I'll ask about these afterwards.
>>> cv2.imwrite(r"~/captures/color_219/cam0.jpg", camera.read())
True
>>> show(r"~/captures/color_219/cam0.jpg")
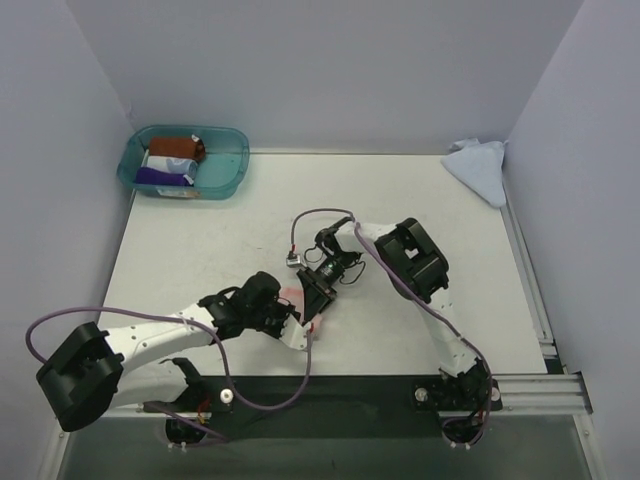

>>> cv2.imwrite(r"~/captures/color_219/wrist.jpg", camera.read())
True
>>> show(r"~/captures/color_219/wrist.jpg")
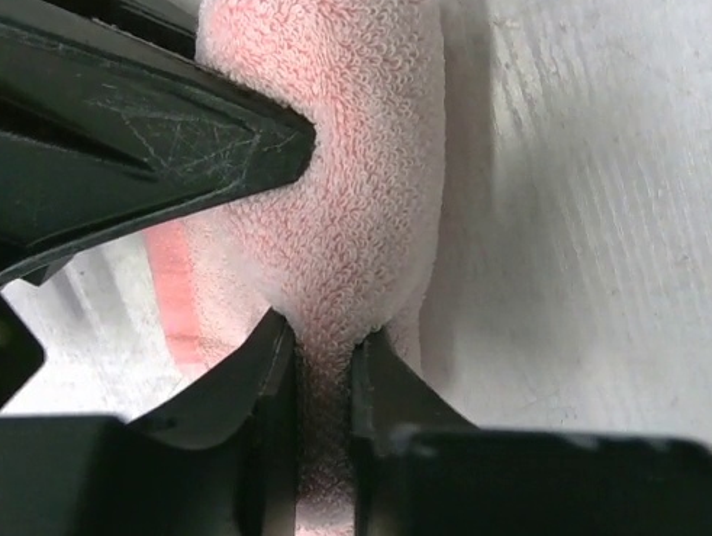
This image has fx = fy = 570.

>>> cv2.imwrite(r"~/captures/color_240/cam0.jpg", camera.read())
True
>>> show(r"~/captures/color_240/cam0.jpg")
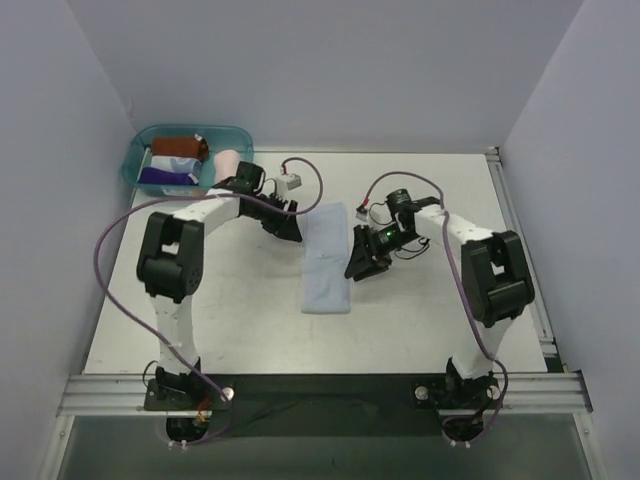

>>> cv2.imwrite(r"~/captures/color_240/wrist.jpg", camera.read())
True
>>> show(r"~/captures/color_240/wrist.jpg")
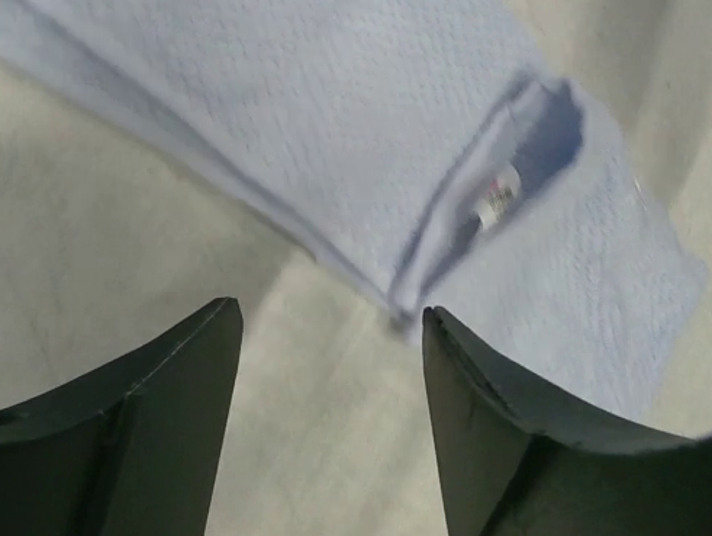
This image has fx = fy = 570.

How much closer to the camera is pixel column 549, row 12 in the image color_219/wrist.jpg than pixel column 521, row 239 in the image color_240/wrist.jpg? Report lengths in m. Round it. 0.12m.
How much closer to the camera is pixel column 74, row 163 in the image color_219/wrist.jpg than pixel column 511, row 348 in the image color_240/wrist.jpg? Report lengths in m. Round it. 0.14m.
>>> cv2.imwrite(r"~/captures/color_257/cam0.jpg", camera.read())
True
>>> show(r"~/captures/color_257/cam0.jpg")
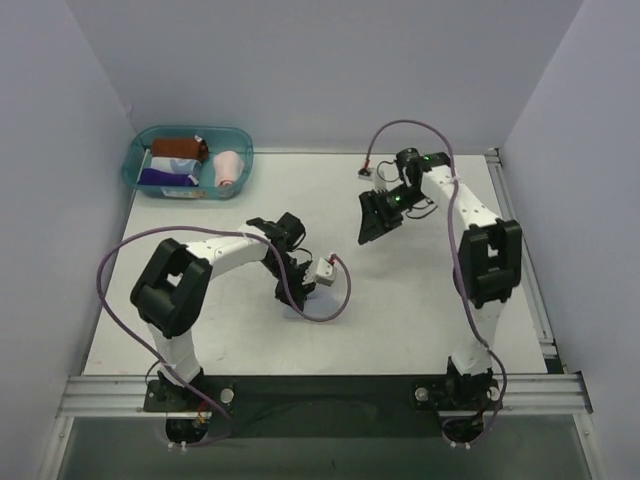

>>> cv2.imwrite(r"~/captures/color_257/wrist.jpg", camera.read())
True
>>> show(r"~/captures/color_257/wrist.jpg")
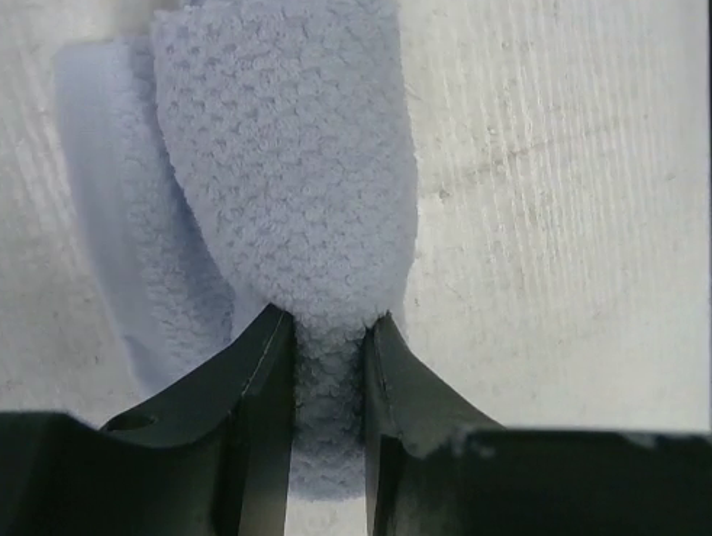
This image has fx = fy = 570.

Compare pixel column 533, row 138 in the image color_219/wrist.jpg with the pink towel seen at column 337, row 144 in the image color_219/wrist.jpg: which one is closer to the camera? The pink towel seen at column 337, row 144 in the image color_219/wrist.jpg.
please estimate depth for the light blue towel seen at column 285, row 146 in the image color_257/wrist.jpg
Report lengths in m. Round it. 0.12m.
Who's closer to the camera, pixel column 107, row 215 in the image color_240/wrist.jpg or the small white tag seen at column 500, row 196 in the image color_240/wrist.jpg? Pixel column 107, row 215 in the image color_240/wrist.jpg.
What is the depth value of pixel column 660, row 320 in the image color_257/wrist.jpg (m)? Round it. 0.22m.
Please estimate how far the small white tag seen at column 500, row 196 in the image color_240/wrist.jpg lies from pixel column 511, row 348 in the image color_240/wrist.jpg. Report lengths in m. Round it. 0.07m.
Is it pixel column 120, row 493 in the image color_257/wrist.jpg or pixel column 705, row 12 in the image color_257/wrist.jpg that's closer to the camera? Pixel column 120, row 493 in the image color_257/wrist.jpg.
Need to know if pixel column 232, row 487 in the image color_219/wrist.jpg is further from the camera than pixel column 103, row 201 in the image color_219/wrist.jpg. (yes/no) No.
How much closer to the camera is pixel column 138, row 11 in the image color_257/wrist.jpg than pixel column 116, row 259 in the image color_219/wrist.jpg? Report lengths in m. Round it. 0.08m.
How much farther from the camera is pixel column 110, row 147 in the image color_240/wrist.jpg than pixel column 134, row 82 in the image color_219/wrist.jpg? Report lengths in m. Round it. 0.06m.
